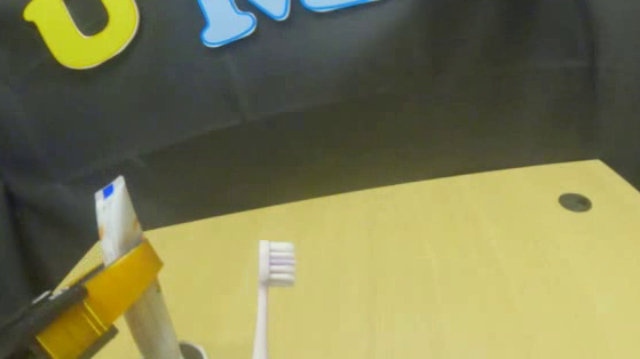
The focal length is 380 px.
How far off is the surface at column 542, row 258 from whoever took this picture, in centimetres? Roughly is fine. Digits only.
38

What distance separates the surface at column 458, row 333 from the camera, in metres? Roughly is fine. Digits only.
0.30

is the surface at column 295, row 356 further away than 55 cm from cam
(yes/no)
no

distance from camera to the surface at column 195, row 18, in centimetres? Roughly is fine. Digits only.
63

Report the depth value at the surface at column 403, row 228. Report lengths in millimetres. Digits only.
520

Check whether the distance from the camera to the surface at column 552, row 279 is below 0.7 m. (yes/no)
yes

